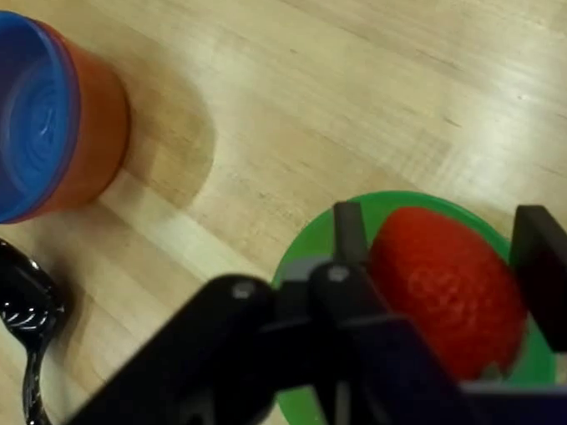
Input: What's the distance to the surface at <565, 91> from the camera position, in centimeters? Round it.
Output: 25 cm.
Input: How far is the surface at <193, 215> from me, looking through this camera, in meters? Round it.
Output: 0.35 m.
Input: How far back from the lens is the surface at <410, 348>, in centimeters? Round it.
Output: 9 cm.
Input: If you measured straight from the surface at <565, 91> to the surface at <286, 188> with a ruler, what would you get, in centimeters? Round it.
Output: 14 cm.
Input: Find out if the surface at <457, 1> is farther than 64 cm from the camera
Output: No.
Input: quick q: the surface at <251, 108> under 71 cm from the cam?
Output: Yes.
